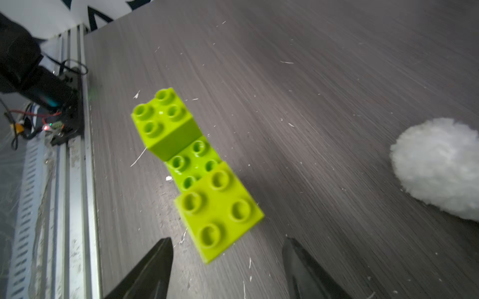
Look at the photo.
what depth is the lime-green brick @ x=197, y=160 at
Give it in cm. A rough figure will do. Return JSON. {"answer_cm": 11}
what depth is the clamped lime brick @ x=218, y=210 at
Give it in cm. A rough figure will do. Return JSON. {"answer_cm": 8}
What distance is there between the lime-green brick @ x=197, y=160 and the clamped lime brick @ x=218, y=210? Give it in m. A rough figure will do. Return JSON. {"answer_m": 0.04}
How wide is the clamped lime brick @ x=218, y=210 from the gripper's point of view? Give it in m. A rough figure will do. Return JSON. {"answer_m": 0.03}
